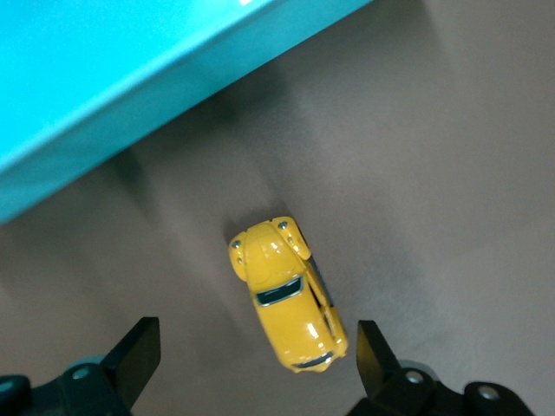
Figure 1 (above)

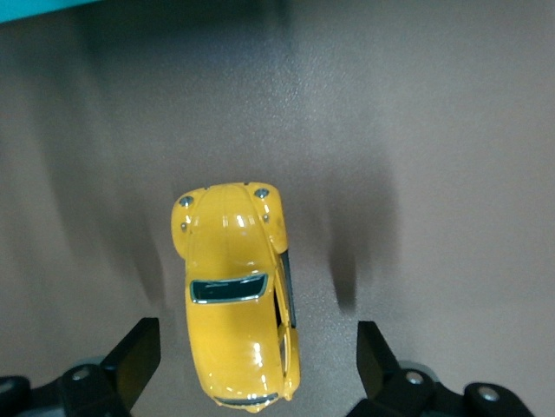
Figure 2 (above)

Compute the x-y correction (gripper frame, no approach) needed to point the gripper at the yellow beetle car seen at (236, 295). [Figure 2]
left by 0.2 in and up by 1.4 in
